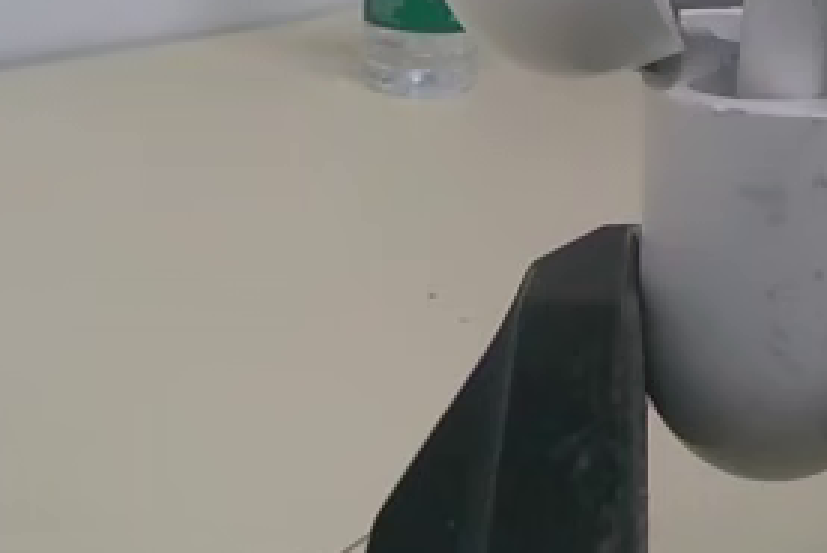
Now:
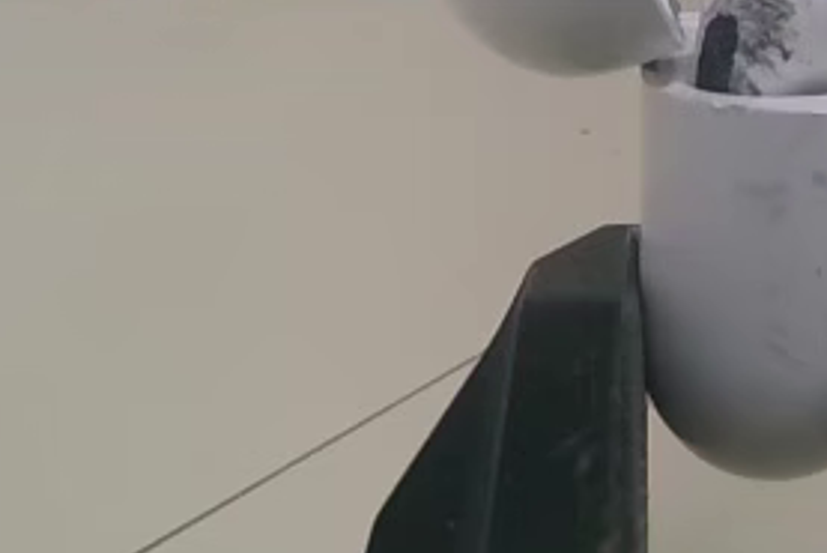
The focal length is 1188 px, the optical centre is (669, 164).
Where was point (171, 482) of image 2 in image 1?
out of view
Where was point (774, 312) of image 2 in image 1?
moved
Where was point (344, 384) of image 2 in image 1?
out of view
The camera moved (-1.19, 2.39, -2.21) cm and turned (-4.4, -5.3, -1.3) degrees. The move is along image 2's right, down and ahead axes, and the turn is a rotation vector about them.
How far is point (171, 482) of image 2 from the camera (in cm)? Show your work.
Match in image 1: out of view, so can't triangulate
Estimated depth ≈ 24.4 cm
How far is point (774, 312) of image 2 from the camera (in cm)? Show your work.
Match in image 1: it moved, so can't triangulate
Estimated depth ≈ 7.8 cm
